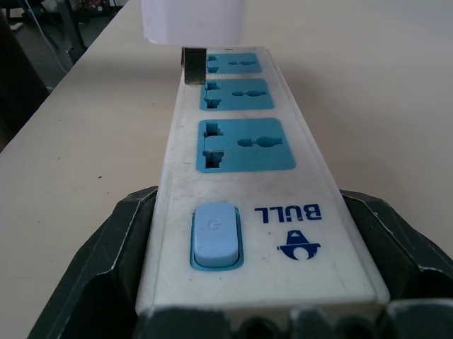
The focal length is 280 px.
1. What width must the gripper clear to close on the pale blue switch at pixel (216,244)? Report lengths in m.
Roughly 0.011 meters.
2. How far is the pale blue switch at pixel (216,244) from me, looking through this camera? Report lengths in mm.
It's 65 millimeters away.
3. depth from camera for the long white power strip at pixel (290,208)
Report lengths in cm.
Depth: 7.4 centimeters.
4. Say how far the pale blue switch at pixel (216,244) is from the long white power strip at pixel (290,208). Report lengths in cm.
Straight line: 2.2 centimeters.
